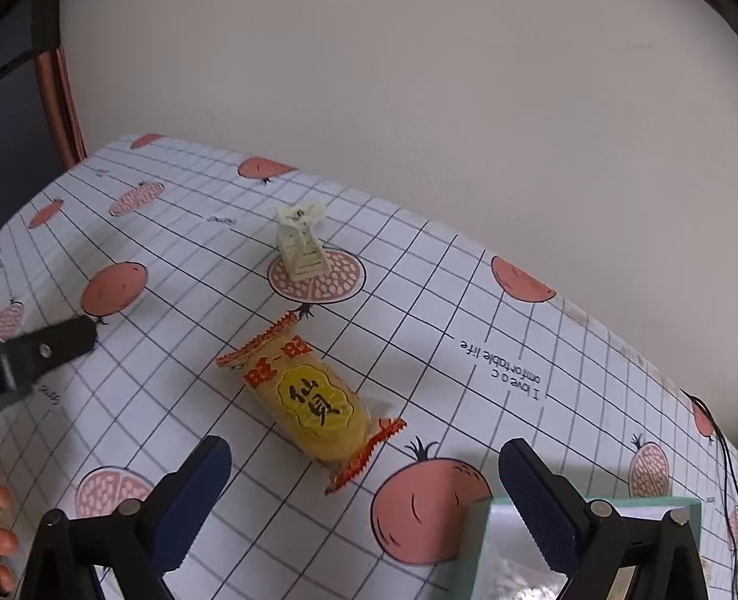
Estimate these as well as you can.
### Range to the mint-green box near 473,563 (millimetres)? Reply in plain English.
The mint-green box near 473,563 sits 108 millimetres from the camera.

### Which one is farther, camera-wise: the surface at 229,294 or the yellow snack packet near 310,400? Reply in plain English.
Of the surface at 229,294 and the yellow snack packet near 310,400, the more distant from the viewpoint is the surface at 229,294.

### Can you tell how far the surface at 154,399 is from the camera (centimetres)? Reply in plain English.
The camera is separated from the surface at 154,399 by 16.3 centimetres.

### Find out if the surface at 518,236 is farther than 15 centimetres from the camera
yes

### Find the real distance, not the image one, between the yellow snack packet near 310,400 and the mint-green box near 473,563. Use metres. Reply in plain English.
From the yellow snack packet near 310,400 to the mint-green box near 473,563 it is 0.116 metres.

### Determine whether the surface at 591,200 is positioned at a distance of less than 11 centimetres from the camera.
no

